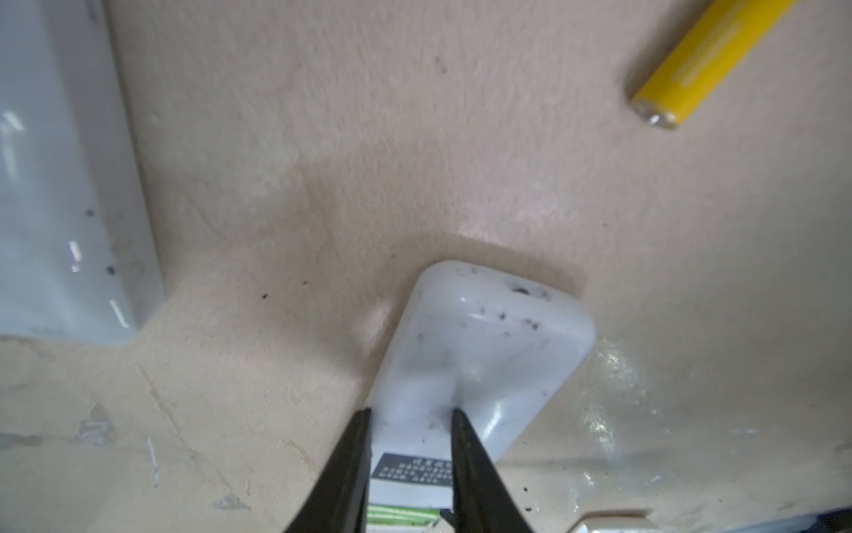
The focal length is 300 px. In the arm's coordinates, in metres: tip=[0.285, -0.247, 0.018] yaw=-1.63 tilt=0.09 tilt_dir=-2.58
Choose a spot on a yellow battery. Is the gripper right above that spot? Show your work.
Yellow battery: at (735, 23)
Where the gripper would land: (406, 429)
Error right in the picture ≈ 0.057 m
Error up in the picture ≈ 0.098 m
Picture right, in the arm's axes = (cos(yaw), sin(yaw)) = (cos(-1.63), sin(-1.63)) = (-0.059, -0.998)
Picture up, in the arm's axes = (-sin(yaw), cos(yaw)) = (0.998, -0.059)
Move = error right × picture right + error up × picture up = 0.057 × (-0.059, -0.998) + 0.098 × (0.998, -0.059) = (0.094, -0.063) m
Target = tip + move = (0.285, -0.247) + (0.094, -0.063) = (0.379, -0.310) m
Distance to move = √(0.094² + (-0.063)²) = 0.113 m
Lined up (within 0.02 m)? 0.113 ≥ 0.02, so no
